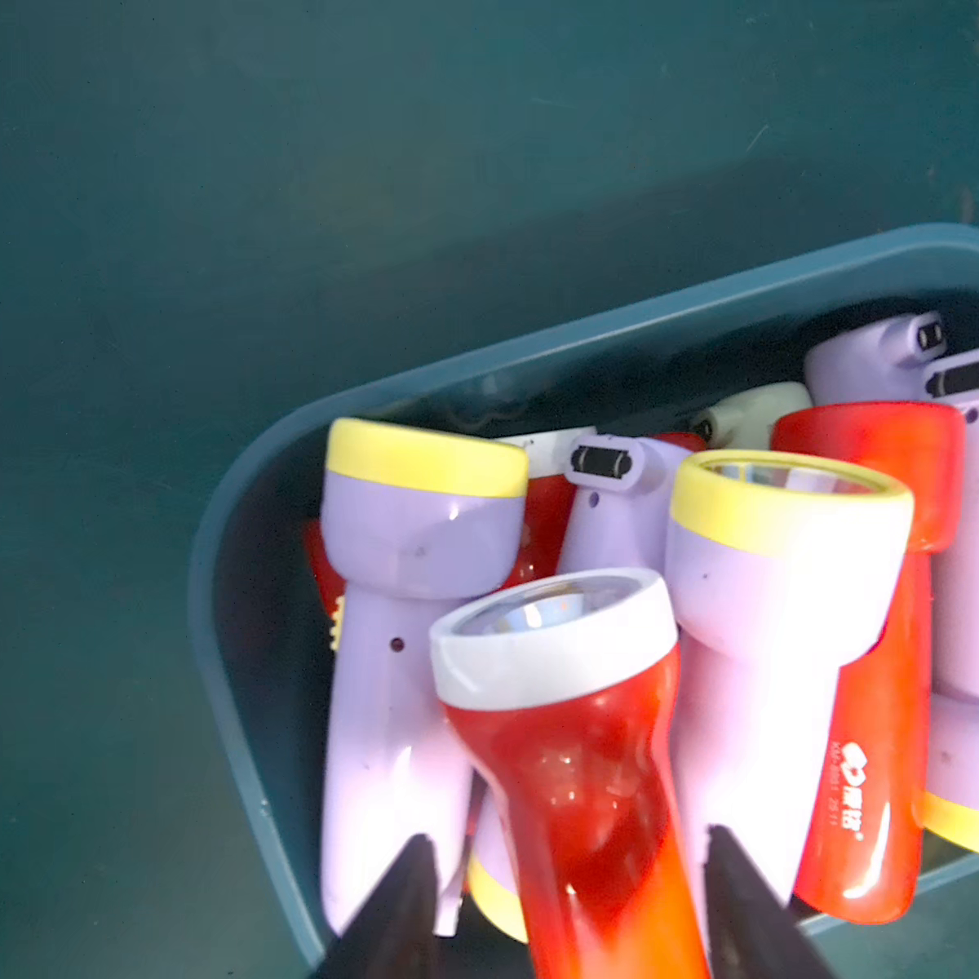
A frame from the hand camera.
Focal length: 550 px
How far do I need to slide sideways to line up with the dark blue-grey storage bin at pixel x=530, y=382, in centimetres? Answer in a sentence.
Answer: The left/right displacement of the dark blue-grey storage bin at pixel x=530, y=382 relative to the tool tip is 1.1 cm to the left.
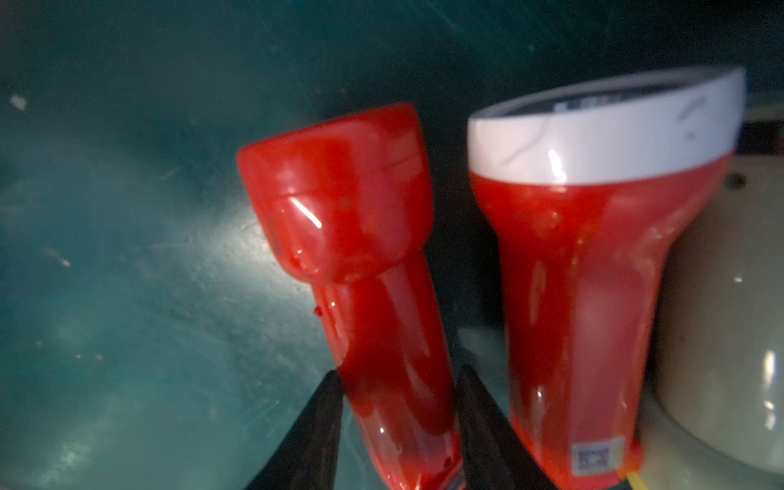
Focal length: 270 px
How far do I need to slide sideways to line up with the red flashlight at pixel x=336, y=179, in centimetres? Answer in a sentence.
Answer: The left/right displacement of the red flashlight at pixel x=336, y=179 relative to the tool tip is 1.7 cm to the left.
